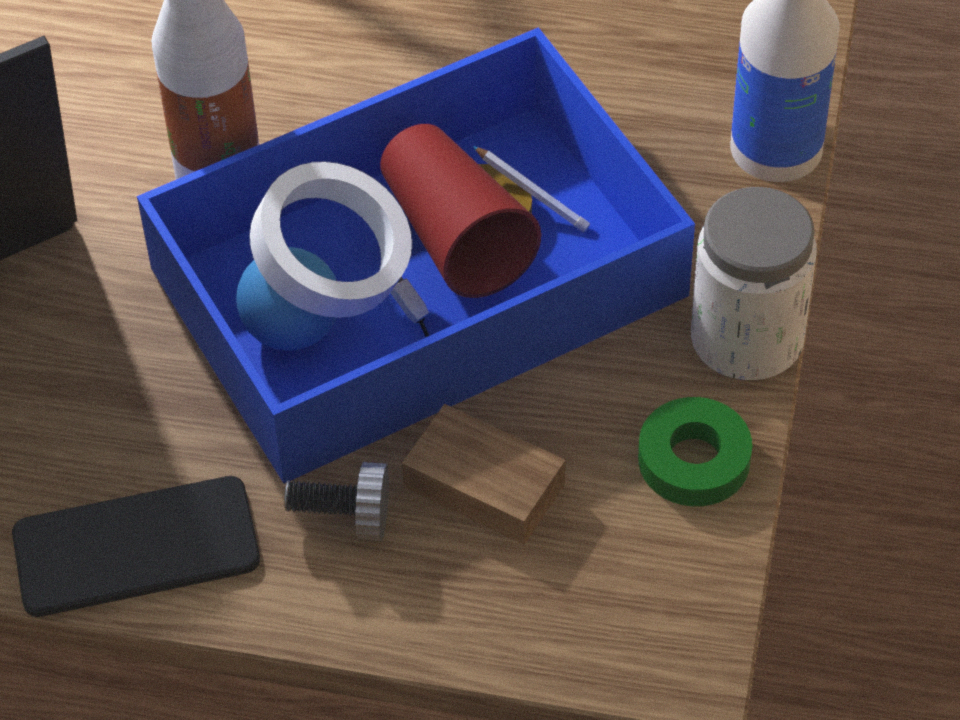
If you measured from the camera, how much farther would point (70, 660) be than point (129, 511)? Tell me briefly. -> It's 2.7 feet farther away.
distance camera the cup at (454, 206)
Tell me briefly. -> 5.2 feet.
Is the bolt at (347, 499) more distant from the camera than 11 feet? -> nope
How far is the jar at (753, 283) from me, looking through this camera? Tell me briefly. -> Roughly 5.0 feet.
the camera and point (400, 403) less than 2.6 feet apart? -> nope
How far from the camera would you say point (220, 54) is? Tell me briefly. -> Estimated at 5.2 feet.
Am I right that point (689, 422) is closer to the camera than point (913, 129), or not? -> yep
